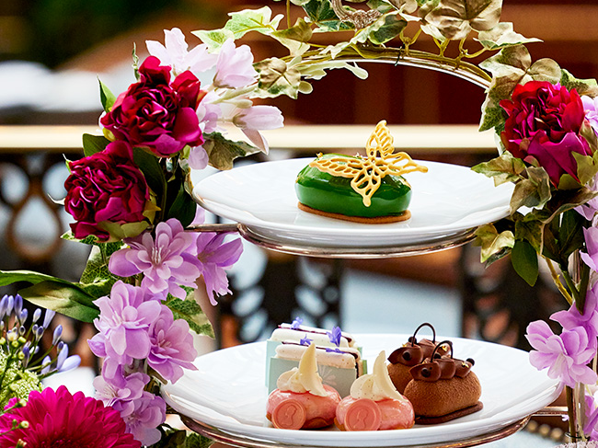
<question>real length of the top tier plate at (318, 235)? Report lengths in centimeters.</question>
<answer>approx. 21 centimetres</answer>
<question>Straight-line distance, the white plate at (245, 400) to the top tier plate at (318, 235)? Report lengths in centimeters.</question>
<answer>approx. 15 centimetres</answer>
